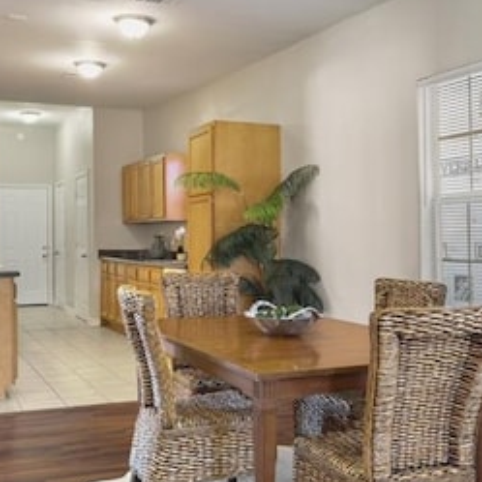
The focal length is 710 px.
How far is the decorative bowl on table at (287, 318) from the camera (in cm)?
282.6
